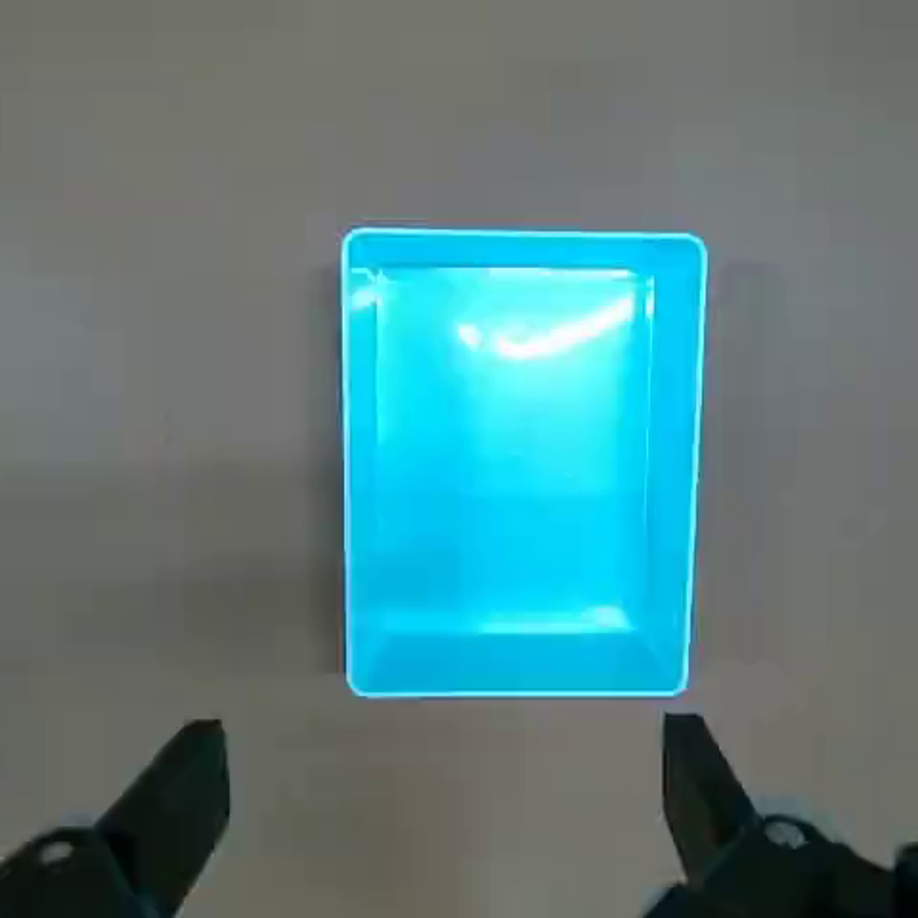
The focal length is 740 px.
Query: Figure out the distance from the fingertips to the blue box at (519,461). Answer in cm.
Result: 44.8cm
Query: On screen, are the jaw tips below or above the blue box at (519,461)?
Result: below
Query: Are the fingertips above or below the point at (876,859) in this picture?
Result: above
